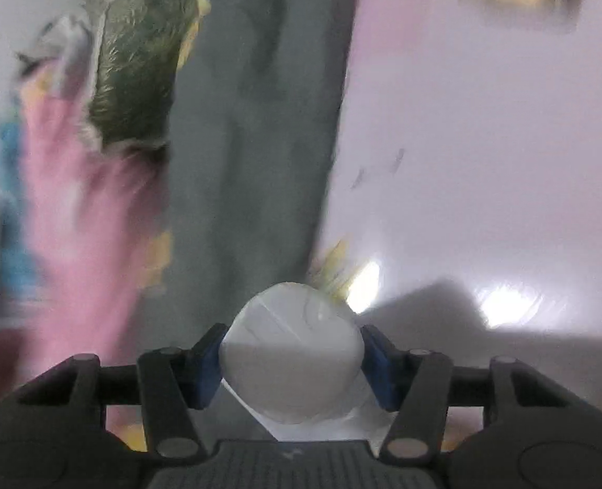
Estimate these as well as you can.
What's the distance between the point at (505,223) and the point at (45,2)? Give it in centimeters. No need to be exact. 265 centimeters.
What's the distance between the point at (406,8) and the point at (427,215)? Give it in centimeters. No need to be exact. 11 centimeters.
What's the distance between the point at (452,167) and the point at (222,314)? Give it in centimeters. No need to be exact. 15 centimeters.
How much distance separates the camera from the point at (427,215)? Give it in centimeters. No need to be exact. 17 centimeters.
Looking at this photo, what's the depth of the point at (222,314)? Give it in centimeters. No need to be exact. 23 centimeters.
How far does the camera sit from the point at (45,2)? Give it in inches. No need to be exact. 65 inches.
